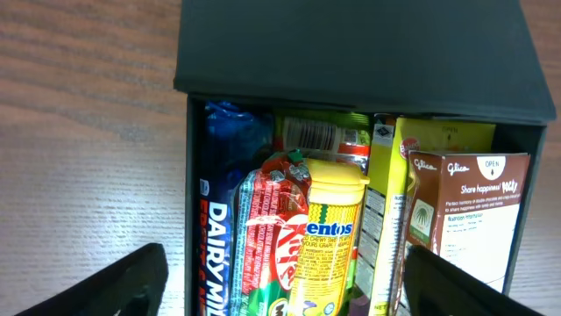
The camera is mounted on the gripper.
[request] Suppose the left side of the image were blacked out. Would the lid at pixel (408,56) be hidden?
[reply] no
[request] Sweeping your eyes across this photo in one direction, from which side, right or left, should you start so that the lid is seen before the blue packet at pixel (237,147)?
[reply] right
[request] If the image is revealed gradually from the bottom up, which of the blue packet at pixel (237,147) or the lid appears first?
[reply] the blue packet
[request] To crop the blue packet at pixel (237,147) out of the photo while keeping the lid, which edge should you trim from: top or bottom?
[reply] bottom
